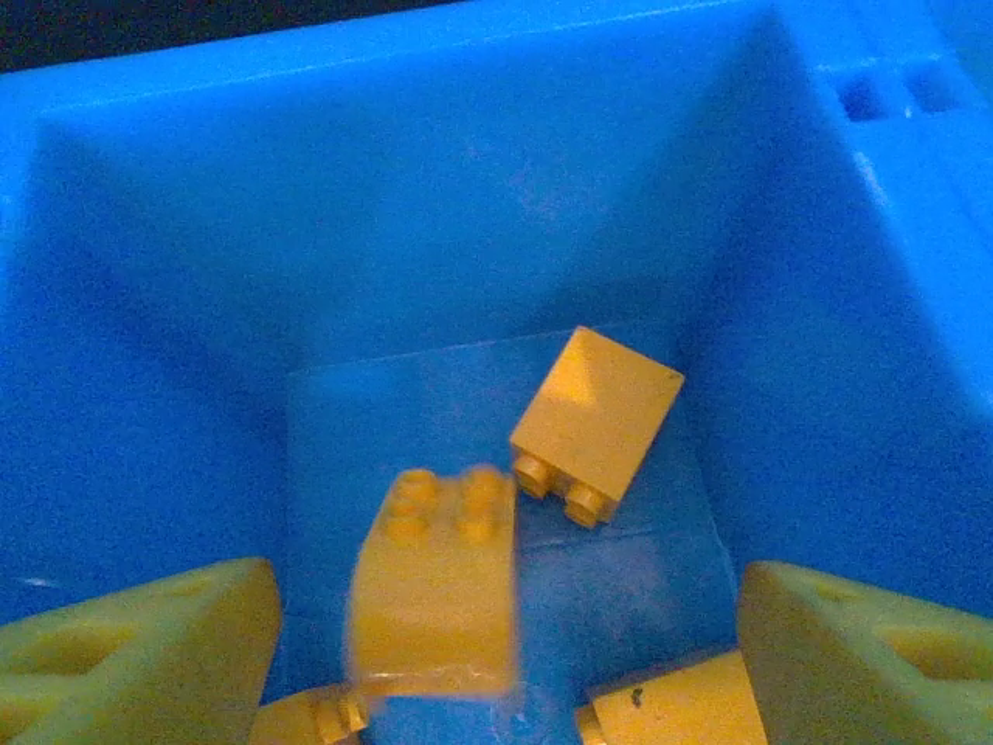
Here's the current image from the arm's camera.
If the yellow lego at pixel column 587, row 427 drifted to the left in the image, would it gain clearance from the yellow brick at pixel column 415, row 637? no
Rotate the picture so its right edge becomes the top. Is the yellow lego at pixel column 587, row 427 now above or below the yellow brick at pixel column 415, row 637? above
